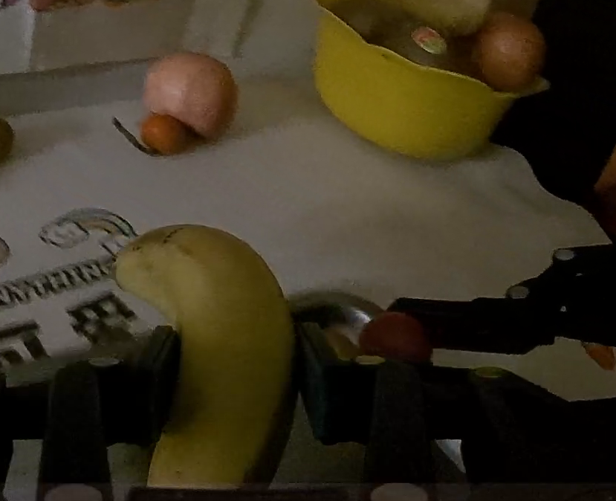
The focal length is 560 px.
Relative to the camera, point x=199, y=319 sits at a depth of 6.1 inches.
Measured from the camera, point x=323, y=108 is 19.5 inches away.
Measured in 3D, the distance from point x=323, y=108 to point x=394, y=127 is 3.5 inches.
